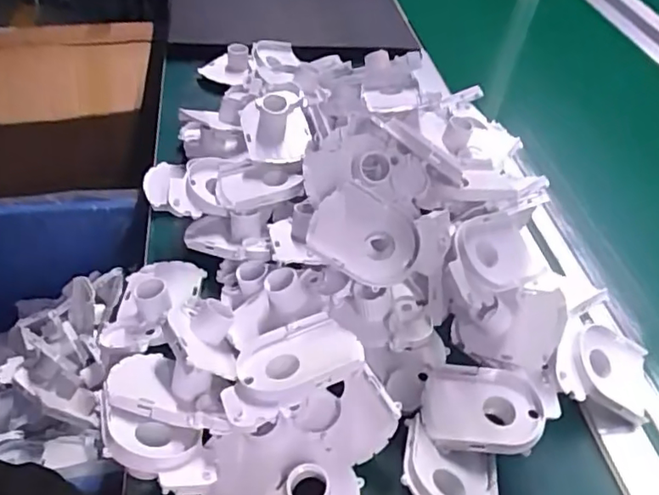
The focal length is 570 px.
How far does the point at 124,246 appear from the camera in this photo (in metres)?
0.81

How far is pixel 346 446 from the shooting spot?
1.307ft

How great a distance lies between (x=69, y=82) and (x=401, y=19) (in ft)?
2.39

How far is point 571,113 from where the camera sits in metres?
1.50

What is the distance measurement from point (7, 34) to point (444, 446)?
4.348 ft

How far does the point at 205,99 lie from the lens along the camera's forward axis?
75.1cm

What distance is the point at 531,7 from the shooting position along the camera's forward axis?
1.32 m

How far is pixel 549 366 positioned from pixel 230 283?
269mm

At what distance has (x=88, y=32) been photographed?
4.337ft

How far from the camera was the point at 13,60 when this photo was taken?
1.26m

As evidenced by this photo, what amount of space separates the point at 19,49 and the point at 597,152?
4.646ft

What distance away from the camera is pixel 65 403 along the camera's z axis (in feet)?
2.30

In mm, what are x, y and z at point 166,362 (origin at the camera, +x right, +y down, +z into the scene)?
(-126, 89, 443)

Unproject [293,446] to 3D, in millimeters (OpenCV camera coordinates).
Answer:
(-24, 134, 388)

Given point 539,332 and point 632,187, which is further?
point 632,187

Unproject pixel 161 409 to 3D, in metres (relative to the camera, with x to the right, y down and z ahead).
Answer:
(-0.113, 0.109, 0.385)

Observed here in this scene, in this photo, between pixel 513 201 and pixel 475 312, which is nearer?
pixel 475 312

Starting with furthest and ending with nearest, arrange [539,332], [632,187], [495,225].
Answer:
[632,187] → [495,225] → [539,332]

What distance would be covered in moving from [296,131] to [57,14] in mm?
1855

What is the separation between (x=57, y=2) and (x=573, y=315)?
2.11m

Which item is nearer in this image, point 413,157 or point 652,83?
point 413,157

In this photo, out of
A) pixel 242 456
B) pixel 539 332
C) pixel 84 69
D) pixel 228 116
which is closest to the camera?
pixel 242 456

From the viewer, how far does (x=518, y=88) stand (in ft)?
5.08
